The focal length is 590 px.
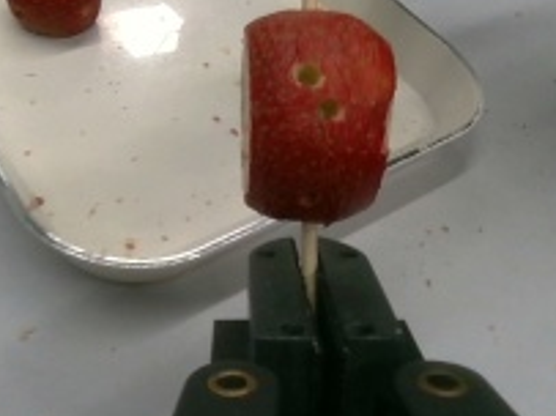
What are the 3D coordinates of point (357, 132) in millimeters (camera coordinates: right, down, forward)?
(9, -8, 69)

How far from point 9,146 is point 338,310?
116 millimetres

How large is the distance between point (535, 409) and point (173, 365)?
90 millimetres

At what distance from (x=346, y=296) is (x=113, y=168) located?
0.099 metres

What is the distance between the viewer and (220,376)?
70 mm

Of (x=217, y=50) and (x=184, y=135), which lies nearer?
(x=184, y=135)

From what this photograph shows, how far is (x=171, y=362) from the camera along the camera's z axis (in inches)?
5.17

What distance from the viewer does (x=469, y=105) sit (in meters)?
0.196

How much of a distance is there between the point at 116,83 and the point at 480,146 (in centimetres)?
12.3

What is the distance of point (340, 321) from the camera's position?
0.075 meters

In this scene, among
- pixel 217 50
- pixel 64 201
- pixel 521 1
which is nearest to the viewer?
pixel 64 201

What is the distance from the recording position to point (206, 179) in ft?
0.542

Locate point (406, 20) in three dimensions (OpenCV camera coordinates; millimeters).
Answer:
(44, -65, 215)

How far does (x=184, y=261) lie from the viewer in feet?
0.420

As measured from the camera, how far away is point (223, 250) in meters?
0.134

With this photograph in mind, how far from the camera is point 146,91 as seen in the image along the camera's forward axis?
0.181 meters

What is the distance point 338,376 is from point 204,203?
93 millimetres

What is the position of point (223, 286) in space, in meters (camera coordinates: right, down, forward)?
(-0.014, 0.020, 0.148)

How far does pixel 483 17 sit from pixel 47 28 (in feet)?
0.595

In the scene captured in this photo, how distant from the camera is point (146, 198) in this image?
0.512 ft

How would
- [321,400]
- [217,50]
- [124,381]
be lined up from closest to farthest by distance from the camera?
[321,400]
[124,381]
[217,50]

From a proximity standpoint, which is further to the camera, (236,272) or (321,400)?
(236,272)

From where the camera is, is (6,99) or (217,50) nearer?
(6,99)
